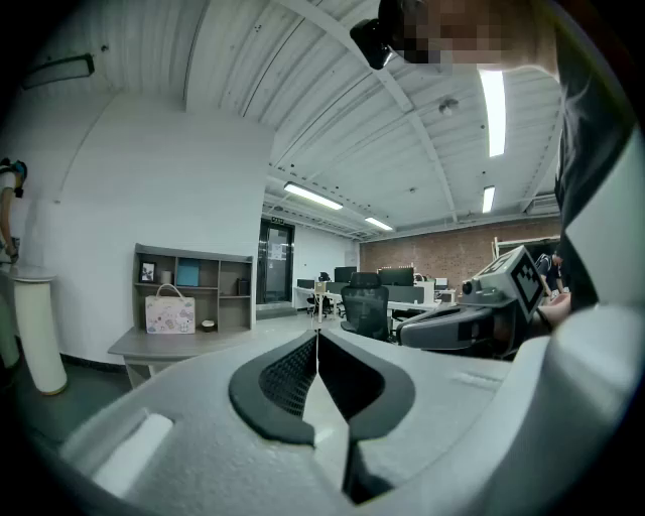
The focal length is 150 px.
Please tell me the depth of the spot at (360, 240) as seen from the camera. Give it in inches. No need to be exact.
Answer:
That's 233 inches.
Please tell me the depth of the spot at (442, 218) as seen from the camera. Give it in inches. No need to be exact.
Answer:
That's 146 inches.
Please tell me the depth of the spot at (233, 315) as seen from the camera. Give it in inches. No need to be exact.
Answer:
That's 45 inches.
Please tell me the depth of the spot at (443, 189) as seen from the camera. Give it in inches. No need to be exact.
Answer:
That's 95 inches.
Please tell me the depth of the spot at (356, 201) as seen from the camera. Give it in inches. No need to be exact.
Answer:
That's 135 inches.
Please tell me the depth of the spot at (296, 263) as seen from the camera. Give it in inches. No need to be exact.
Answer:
That's 181 inches.
